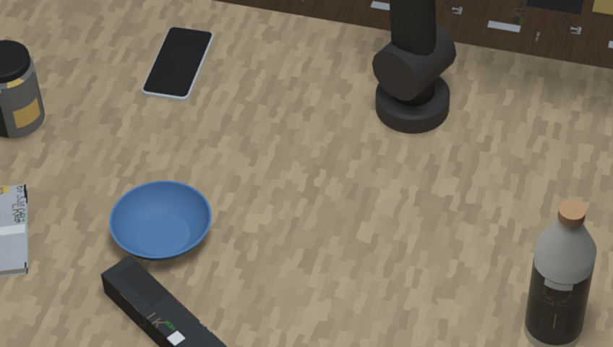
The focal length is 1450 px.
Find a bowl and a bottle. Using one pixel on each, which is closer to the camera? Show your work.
Bowl: pixel (160, 220), depth ~ 188.1 cm
Bottle: pixel (560, 280), depth ~ 162.8 cm
Compare the depths: 162.8 < 188.1
Closer: bottle
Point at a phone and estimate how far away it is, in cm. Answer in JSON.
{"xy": [178, 63], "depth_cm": 207.6}
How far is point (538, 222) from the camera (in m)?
1.868
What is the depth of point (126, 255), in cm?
184.7
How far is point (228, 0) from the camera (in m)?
3.309
